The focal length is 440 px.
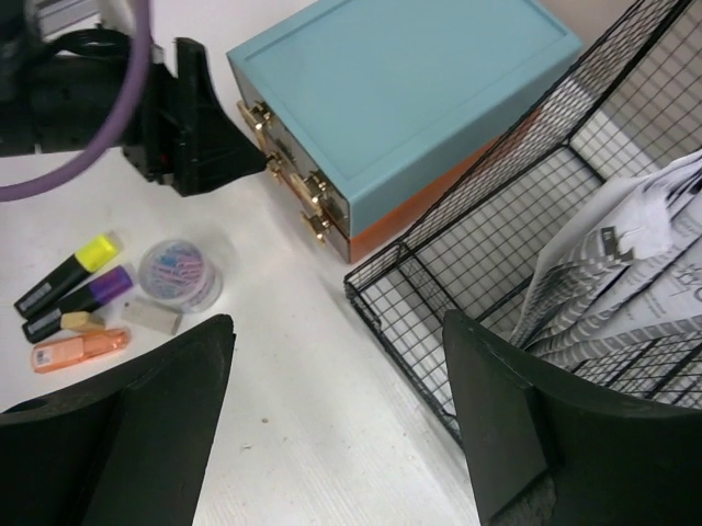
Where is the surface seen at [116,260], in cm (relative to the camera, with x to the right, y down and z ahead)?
(-23.9, -0.6, 43.5)

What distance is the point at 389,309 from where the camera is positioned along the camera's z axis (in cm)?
41.9

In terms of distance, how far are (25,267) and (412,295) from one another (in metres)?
0.390

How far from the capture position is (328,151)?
0.306 metres

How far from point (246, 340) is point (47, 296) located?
0.195 m

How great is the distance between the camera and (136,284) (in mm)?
427

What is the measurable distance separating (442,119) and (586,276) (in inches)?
6.32

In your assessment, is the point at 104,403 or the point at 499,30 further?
the point at 499,30

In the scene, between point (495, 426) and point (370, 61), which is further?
point (370, 61)

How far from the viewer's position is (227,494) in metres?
0.371

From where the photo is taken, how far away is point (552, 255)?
222 mm

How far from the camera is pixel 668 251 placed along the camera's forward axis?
0.199 metres

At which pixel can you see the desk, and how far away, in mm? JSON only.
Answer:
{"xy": [308, 416], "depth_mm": 391}

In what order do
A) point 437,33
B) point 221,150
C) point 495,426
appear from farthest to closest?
point 437,33
point 221,150
point 495,426

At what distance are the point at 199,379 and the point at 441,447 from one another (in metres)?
0.323

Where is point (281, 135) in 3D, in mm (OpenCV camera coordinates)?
(-57, -103, 342)

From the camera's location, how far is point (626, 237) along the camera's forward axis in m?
0.186

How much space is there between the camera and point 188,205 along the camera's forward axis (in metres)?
0.453
